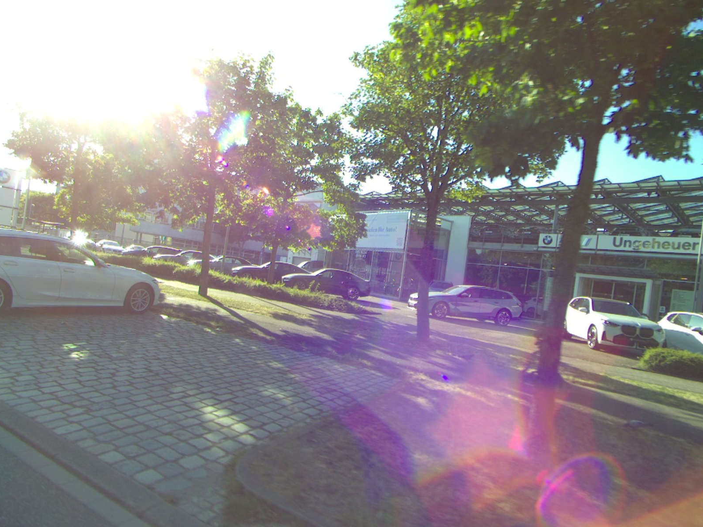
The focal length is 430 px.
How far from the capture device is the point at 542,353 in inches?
162

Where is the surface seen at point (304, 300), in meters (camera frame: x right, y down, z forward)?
(-1.79, 1.35, 16.38)

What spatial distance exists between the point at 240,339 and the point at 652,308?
23.7 m

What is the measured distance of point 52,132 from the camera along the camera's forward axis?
17837 millimetres

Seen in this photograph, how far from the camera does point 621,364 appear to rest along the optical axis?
11714mm

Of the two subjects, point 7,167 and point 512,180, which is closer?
point 512,180

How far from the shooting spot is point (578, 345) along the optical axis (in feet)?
50.5

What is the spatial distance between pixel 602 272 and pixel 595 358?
14.4 m

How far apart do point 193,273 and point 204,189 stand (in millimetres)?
6861

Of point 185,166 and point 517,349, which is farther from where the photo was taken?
point 185,166

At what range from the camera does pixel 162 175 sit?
13.5 m

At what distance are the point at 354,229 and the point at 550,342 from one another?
516 inches

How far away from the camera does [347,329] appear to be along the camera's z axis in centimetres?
1114

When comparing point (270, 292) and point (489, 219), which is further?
point (489, 219)

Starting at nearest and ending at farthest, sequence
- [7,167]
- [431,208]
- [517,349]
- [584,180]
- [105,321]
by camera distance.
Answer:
[584,180] → [105,321] → [431,208] → [517,349] → [7,167]

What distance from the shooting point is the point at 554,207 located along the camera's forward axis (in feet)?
112

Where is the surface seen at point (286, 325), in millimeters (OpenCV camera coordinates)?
(-1587, 1448, 10354)

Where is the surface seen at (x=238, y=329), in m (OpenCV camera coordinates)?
(-2.39, 1.34, 9.02)

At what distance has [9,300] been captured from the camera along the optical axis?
7.08 metres

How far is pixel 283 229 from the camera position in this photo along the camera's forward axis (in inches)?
642

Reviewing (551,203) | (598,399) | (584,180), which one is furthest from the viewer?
(551,203)

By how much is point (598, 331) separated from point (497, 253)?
17.3 metres

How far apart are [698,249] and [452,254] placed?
13.6m
